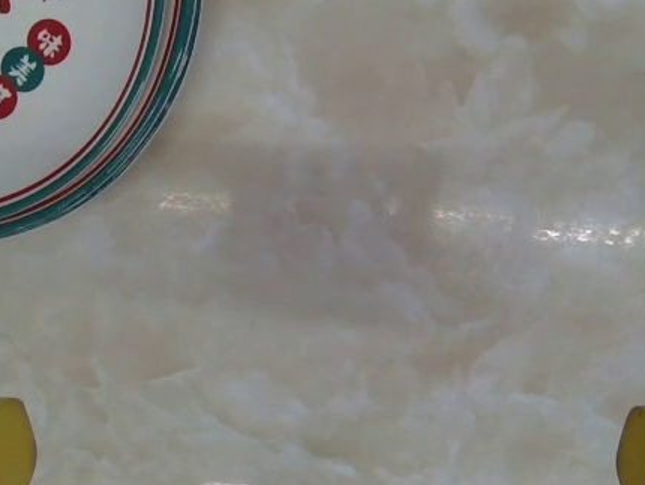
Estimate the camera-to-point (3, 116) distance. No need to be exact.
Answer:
0.22 m
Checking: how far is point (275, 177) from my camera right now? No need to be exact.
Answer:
0.24 m
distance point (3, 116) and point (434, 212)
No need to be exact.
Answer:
0.17 m
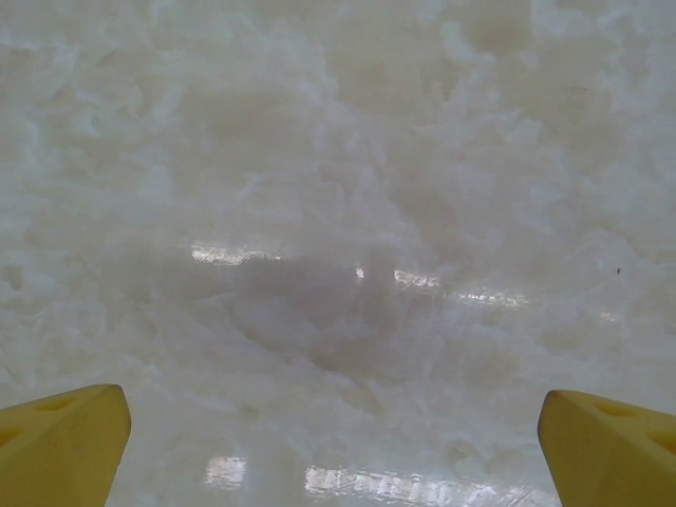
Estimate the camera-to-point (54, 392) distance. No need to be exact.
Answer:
0.23 m
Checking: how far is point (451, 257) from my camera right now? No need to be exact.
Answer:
0.23 m
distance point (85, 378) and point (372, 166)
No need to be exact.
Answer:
0.20 m
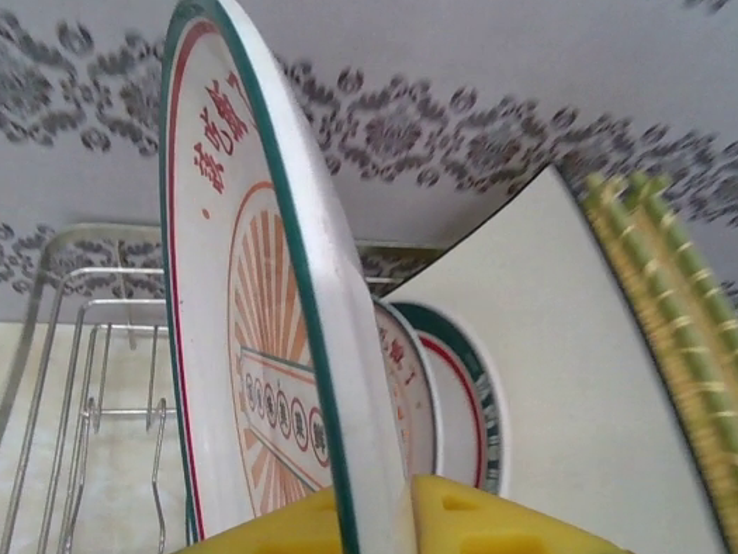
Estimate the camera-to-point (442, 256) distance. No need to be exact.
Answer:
0.35 m
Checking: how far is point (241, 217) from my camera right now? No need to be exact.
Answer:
0.16 m
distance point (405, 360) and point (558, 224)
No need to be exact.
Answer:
0.10 m
